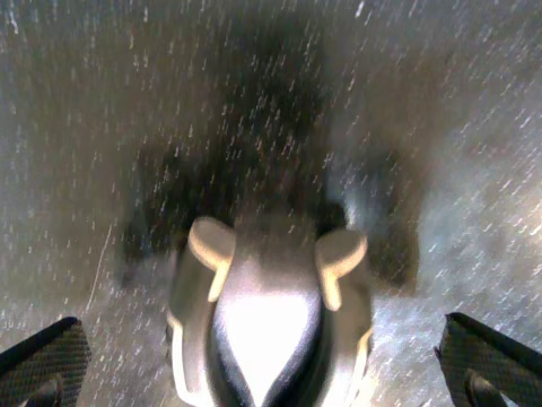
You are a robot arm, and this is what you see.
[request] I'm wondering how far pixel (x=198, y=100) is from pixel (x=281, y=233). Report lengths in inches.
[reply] 1.7 in
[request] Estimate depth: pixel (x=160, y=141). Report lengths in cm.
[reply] 9.5 cm
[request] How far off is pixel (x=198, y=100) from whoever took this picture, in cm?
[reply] 9.2 cm
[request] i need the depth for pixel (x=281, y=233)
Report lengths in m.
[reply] 0.105 m
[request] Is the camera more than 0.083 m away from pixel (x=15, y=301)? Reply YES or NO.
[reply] YES
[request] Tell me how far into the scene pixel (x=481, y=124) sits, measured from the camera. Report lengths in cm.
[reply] 9.8 cm
